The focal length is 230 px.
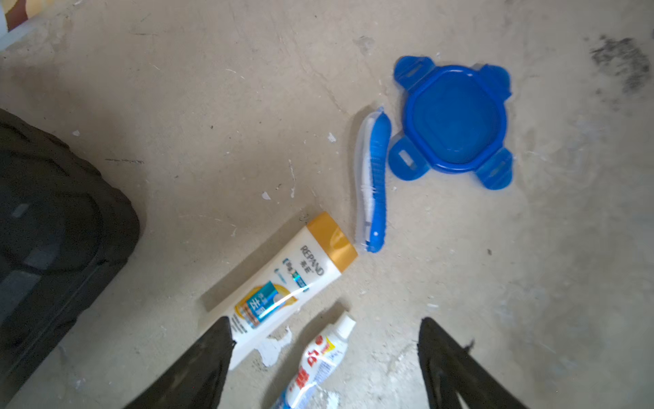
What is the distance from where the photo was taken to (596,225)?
7.60 inches

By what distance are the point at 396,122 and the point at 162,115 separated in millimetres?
198

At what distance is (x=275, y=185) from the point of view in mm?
190

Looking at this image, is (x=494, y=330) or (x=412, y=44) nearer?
(x=494, y=330)

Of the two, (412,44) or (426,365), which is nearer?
(426,365)

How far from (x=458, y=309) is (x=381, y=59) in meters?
0.208

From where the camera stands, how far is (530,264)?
18.8 cm

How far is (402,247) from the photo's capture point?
0.616ft

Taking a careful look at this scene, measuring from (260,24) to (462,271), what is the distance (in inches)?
10.33

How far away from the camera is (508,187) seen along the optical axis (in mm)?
194

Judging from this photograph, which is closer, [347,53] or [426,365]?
[426,365]

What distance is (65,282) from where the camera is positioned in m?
0.133

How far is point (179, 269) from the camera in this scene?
0.181 m

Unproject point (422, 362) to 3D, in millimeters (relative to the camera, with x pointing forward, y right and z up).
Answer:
(93, 40, -61)

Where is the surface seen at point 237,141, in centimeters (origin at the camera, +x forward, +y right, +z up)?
(19.2, -7.3, 4.7)

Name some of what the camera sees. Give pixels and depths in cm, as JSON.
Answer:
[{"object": "toothpaste tube", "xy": [318, 364], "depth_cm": 16.5}, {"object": "loose blue clip lid", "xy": [455, 116], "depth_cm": 19.3}, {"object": "blue toothbrush", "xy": [375, 180], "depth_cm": 17.9}]

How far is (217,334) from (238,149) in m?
0.142

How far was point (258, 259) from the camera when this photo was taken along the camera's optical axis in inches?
7.26
